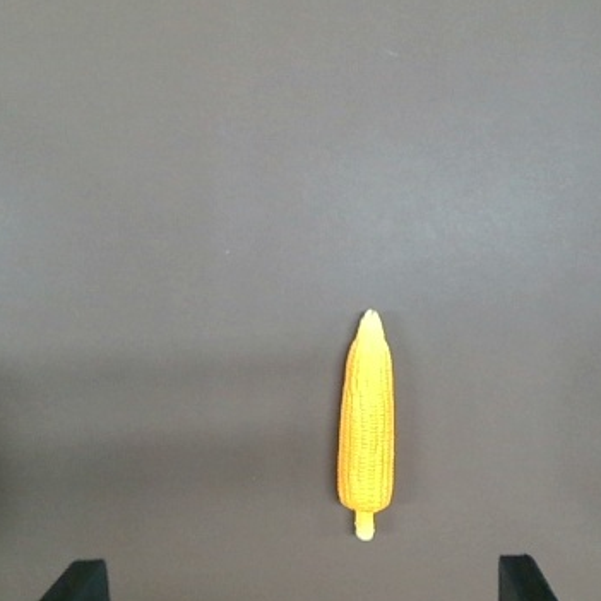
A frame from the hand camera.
[request] How far are the gripper fingertips from the corn seen at <367, 428>, in millimetres? Format: JSON
[reply] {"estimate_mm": 425}
